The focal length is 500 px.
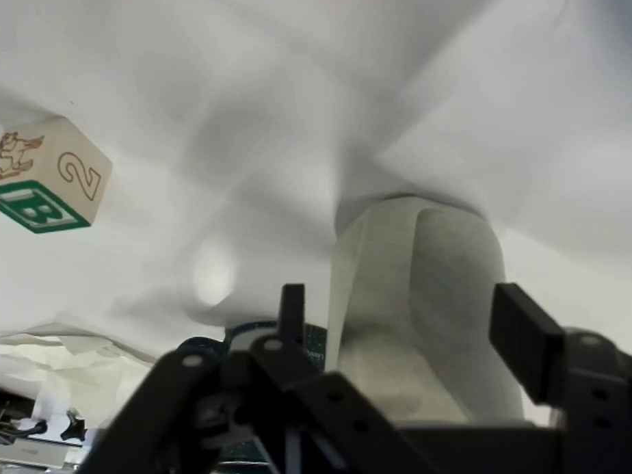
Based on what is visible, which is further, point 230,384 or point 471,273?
point 471,273

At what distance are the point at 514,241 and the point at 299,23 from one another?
15.2cm

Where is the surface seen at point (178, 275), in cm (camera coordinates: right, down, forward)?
(-8.0, 2.2, 29.2)

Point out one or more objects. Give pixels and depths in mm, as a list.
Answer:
- handle (383,280): 189 mm
- cup (457,267): 193 mm

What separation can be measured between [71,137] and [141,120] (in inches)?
1.12

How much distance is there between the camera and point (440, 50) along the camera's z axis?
0.152 meters

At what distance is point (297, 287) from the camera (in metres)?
0.157

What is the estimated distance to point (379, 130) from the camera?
0.599 feet

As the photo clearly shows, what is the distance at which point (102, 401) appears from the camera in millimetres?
444

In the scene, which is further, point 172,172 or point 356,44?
point 172,172

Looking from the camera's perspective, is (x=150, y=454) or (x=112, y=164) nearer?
(x=150, y=454)

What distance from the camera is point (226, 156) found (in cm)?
20.0

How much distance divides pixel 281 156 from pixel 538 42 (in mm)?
97

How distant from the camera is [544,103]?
168 millimetres

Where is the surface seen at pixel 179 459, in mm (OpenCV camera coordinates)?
(-25, 41, 91)

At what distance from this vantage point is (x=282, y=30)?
149 millimetres

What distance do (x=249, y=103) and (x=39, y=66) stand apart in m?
0.070

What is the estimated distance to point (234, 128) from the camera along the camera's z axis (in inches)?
7.30
